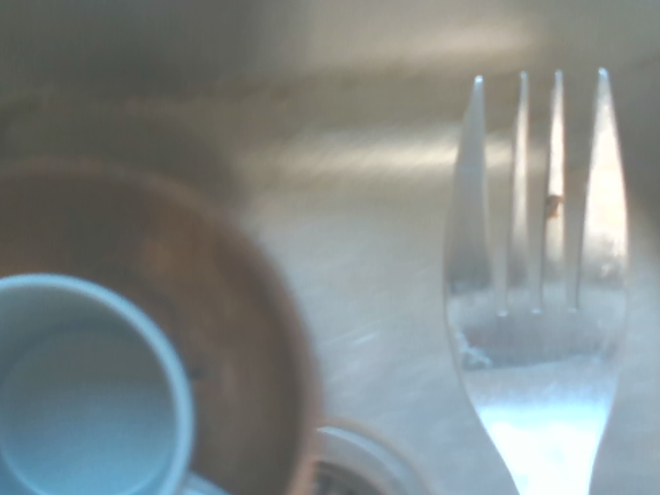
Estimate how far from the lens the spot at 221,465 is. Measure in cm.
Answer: 36.9 cm.
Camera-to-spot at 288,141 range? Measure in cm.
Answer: 40.8 cm.
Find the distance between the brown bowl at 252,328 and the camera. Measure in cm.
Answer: 36.6 cm.
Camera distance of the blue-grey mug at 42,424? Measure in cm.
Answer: 36.4 cm.
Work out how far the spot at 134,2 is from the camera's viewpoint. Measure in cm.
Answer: 34.3 cm.
